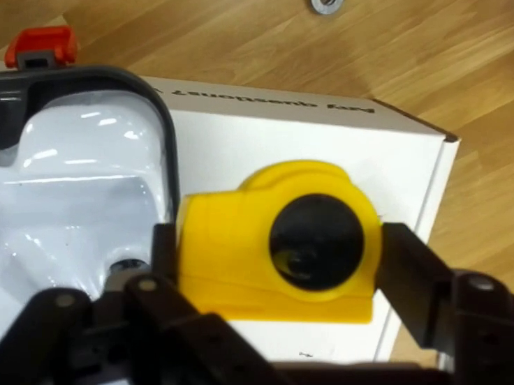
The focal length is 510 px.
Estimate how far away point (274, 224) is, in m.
0.158
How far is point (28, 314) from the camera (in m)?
0.109
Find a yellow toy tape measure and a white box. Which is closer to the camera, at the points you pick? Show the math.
Yellow toy tape measure: pixel (278, 238), depth ≈ 15.9 cm
White box: pixel (247, 128), depth ≈ 29.3 cm
Comparison: 15.9 < 29.3
Closer to the camera: yellow toy tape measure
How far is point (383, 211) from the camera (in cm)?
31.7
